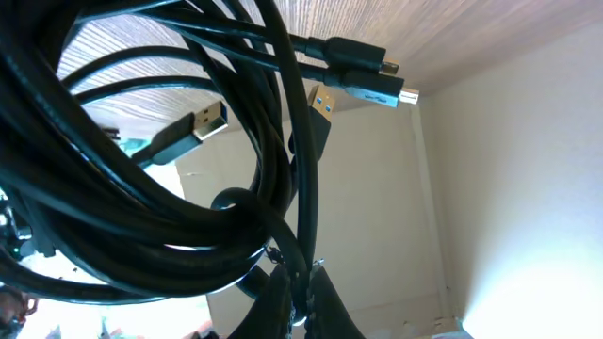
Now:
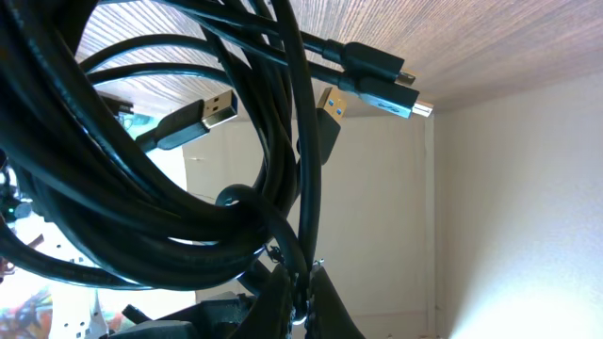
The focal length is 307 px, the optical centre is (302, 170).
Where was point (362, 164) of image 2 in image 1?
[355, 157]
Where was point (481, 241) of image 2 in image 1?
[481, 217]
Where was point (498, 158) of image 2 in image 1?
[485, 133]
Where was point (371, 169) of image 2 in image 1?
[365, 160]
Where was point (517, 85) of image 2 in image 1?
[490, 59]
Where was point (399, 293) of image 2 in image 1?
[409, 279]
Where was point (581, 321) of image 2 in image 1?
[584, 282]
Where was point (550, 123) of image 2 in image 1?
[528, 93]
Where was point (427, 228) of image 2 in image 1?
[428, 211]
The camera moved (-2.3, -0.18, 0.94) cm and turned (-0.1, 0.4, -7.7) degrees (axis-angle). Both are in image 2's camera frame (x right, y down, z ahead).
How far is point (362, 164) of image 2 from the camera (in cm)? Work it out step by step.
Match in image 1: (355, 157)
Lens distortion: small
Without the rotation = (355, 157) rotated by (0.1, -0.4, 7.7) degrees = (354, 164)
Shift in x = 354 - 362 = -8 px, too small to triangulate
Depth by eye: about 96.0 cm
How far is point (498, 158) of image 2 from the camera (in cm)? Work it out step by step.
Match in image 1: (485, 133)
Lens distortion: small
Without the rotation = (485, 133) rotated by (0.1, -0.4, 7.7) degrees = (485, 157)
Shift in x = 485 - 498 = -13 px
Pixels from centre = 485 - 302 = 183 px
Depth = (focal length * move right - pixels from centre * move ahead) / shift = (307 * (-2.3) - 183 * 0.94) / (-13) = (-706.1 - 172.02) / (-13) = -878.12 / (-13) = 67.5 cm
